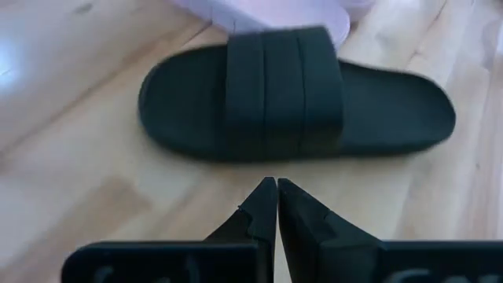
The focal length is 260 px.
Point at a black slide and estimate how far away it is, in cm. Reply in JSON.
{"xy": [257, 98], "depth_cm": 14.7}
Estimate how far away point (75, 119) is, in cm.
17.0
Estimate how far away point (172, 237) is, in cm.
15.1
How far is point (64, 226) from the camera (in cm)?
14.2
